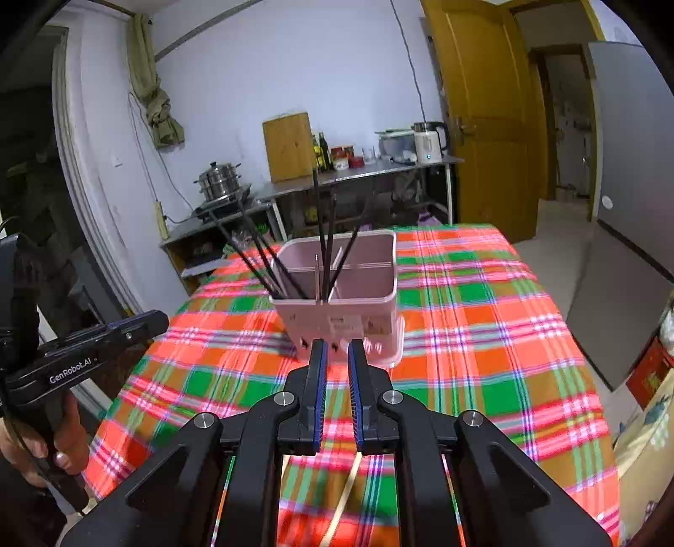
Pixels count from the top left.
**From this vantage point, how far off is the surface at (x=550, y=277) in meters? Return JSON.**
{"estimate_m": 1.30}

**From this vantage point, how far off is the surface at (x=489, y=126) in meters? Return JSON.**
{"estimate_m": 1.23}

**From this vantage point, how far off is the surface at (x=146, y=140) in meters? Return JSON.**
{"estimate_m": 1.14}

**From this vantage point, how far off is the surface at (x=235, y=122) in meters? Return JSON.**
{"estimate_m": 1.42}

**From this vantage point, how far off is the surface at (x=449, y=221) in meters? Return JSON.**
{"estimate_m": 1.48}

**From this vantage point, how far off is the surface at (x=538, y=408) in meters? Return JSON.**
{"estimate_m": 0.19}

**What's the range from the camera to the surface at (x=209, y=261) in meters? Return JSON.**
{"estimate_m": 1.49}

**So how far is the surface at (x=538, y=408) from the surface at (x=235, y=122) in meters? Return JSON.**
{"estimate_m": 1.95}

